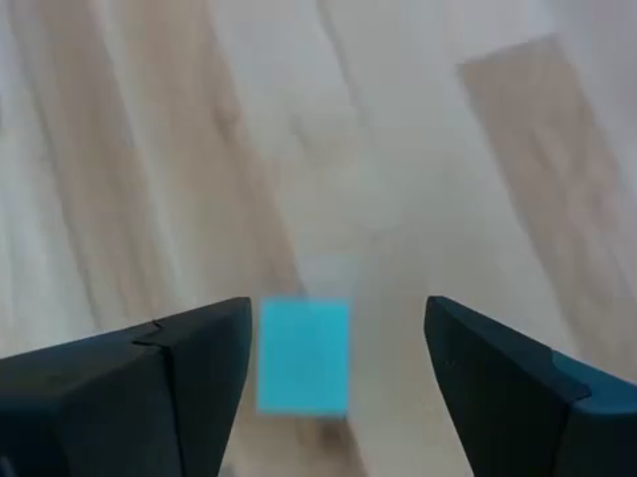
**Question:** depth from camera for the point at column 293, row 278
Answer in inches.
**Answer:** about 6.4 inches

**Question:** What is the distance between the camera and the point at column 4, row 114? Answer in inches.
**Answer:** about 6.7 inches

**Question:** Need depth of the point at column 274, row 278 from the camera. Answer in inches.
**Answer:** about 6.4 inches

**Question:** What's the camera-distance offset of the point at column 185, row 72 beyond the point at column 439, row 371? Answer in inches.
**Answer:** about 3.1 inches

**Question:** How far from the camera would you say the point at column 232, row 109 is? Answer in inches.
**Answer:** about 6.9 inches

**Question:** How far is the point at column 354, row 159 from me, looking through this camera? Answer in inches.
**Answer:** about 6.8 inches

